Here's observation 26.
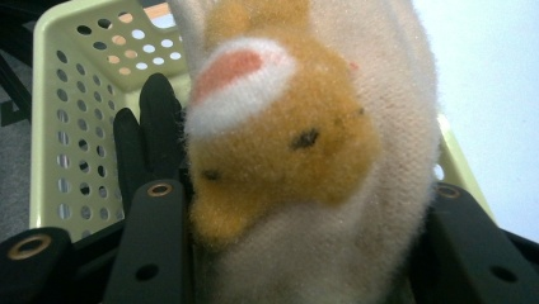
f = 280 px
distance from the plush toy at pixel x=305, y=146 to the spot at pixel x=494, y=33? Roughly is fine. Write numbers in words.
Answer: twenty-seven centimetres
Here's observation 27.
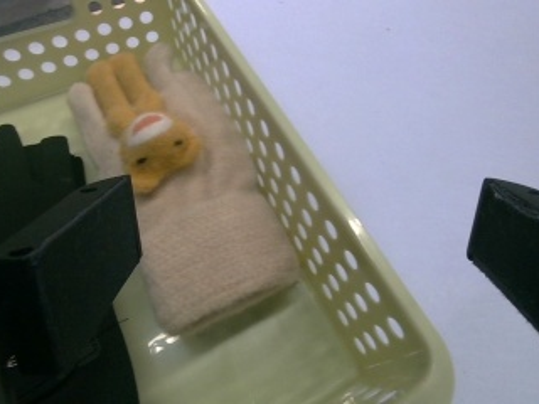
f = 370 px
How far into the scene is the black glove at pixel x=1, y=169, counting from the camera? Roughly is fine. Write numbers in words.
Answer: twenty-one centimetres
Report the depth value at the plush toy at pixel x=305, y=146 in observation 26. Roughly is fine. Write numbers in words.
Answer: six centimetres
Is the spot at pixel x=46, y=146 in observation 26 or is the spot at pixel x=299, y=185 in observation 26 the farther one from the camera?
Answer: the spot at pixel x=46, y=146 in observation 26
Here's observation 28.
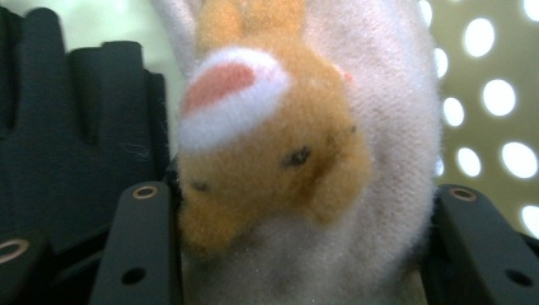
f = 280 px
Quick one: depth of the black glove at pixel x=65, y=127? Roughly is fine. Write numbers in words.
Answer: nine centimetres
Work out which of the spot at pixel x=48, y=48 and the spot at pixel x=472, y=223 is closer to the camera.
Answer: the spot at pixel x=472, y=223
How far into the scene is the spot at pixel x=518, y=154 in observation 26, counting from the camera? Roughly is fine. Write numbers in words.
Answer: twenty centimetres
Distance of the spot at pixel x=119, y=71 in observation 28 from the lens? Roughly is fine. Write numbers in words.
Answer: ten centimetres
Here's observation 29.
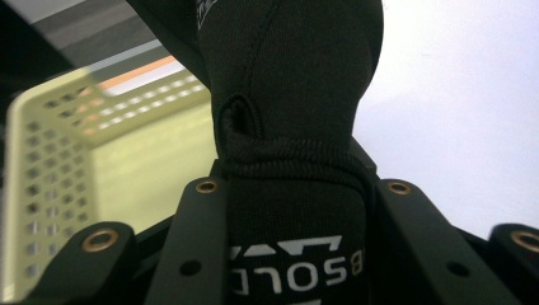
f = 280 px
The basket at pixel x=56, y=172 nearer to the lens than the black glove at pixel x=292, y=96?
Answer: no
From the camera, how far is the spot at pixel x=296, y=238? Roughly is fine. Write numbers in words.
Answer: six centimetres
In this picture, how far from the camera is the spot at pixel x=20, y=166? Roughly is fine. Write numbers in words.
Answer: twenty centimetres
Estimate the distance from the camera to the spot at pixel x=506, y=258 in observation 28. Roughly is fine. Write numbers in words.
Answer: five centimetres
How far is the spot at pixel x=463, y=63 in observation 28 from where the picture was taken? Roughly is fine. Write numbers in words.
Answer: seven centimetres
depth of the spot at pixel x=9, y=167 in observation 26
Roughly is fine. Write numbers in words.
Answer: eighty-nine centimetres
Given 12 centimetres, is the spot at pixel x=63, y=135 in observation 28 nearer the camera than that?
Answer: yes
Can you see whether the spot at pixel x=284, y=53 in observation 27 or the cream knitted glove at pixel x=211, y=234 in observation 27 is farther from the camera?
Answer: the spot at pixel x=284, y=53 in observation 27
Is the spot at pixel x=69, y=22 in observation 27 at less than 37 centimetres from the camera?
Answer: yes
